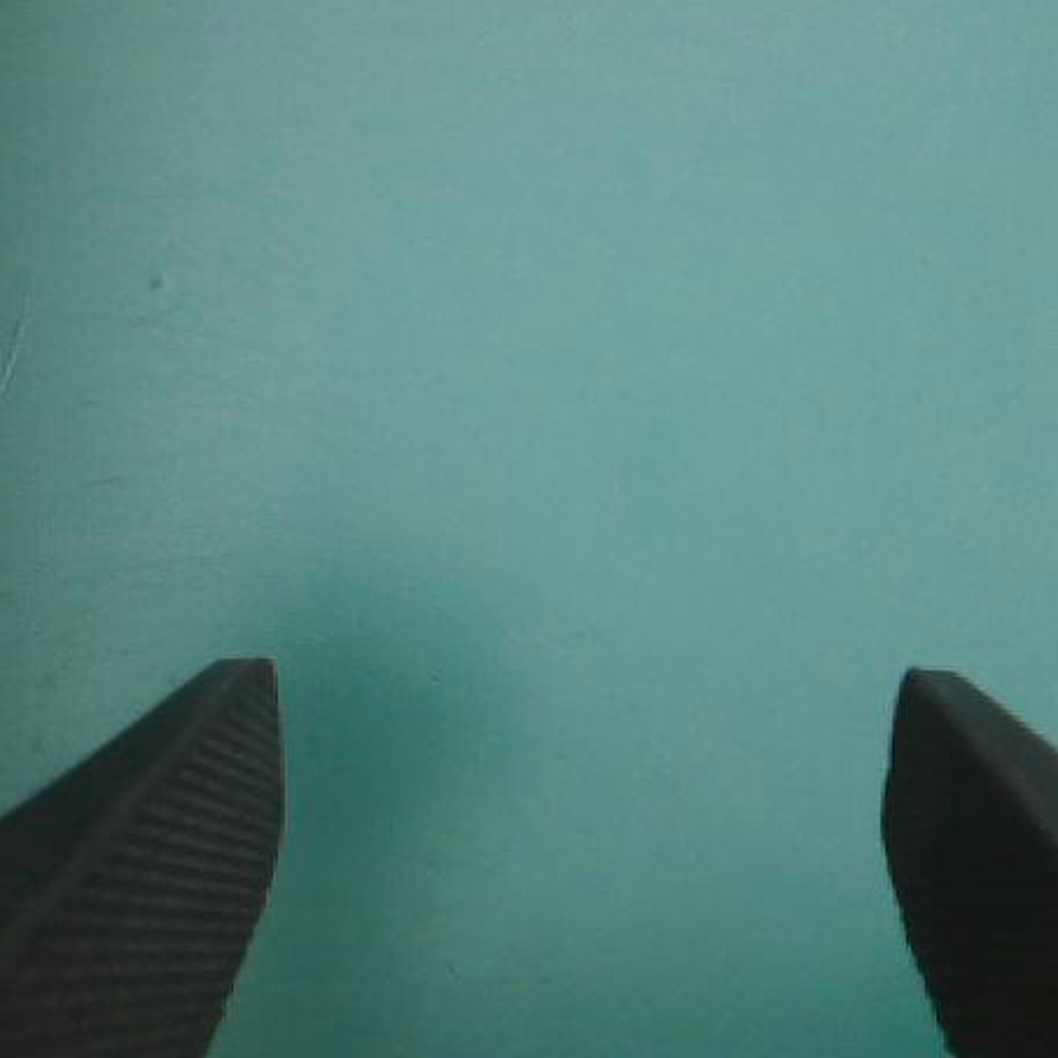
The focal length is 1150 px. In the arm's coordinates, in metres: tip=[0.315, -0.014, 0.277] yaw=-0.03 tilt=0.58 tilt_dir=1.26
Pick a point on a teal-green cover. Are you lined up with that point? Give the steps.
Teal-green cover: pixel (606, 351)
Going straight down, the gripper lands at: (445, 694)
Offset right in the picture ≈ 0.043 m
Offset up in the picture ≈ 0.100 m
Picture right, in the arm's axes = (cos(yaw), sin(yaw)) = (cos(-0.03), sin(-0.03)) = (1.000, -0.030)
Picture up, in the arm's axes = (-sin(yaw), cos(yaw)) = (0.030, 1.000)
Move = offset right × picture right + offset up × picture up = 0.043 × (1.000, -0.030) + 0.100 × (0.030, 1.000) = (0.046, 0.099) m
Target = tip + move = (0.315, -0.014) + (0.046, 0.099) = (0.361, 0.085) m
Length of the move = √(0.046² + 0.099²) = 0.109 m
Lined up (within 0.02 m)? 0.109 ≥ 0.02, so no
